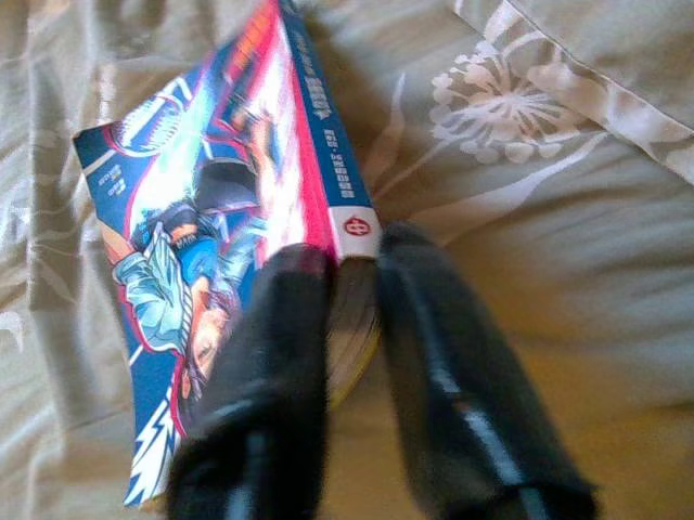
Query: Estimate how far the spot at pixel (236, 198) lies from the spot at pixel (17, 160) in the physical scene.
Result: 0.262 m.
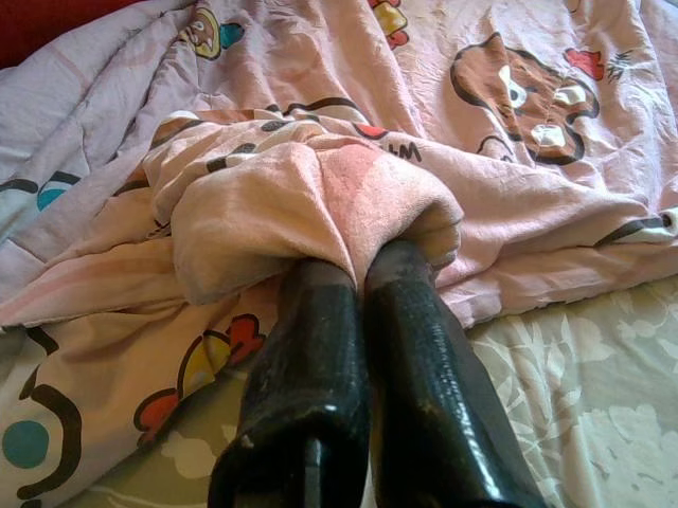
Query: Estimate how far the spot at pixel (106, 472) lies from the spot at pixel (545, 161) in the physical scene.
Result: 0.493 m.
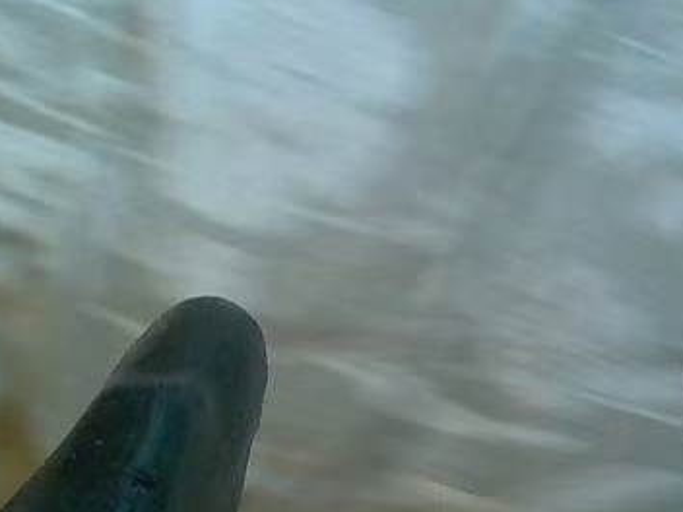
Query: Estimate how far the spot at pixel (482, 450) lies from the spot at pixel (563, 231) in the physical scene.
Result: 0.092 m.
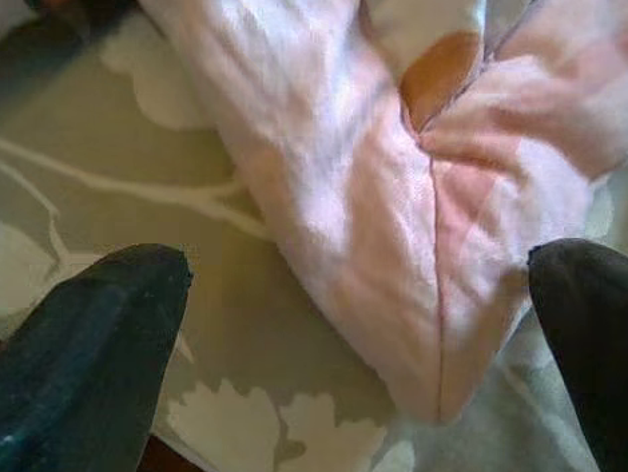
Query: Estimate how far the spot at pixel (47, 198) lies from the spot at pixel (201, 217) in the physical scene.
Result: 0.044 m.
